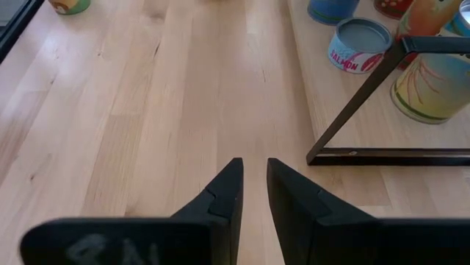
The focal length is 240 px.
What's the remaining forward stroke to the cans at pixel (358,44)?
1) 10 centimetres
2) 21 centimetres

2

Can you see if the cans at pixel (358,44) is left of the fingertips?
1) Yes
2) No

2

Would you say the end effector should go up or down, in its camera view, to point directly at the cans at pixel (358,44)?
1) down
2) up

2

